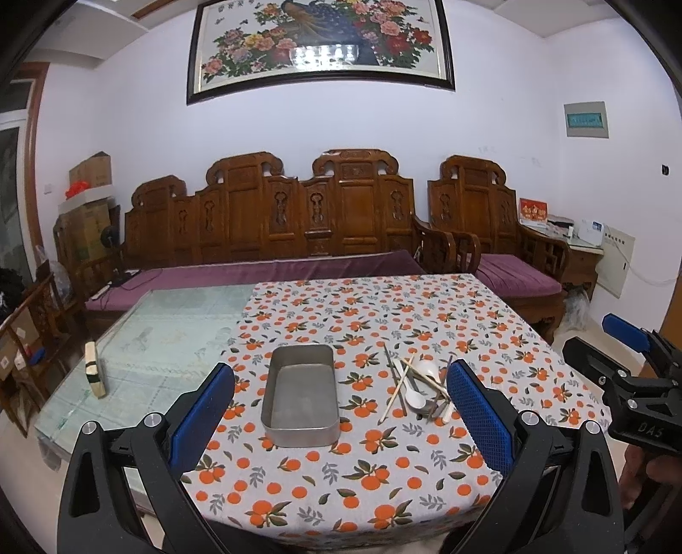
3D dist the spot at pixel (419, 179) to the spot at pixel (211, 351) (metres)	1.52
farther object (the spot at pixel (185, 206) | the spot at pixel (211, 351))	spot at pixel (185, 206)
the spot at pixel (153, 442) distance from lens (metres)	0.05
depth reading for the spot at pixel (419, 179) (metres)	1.52
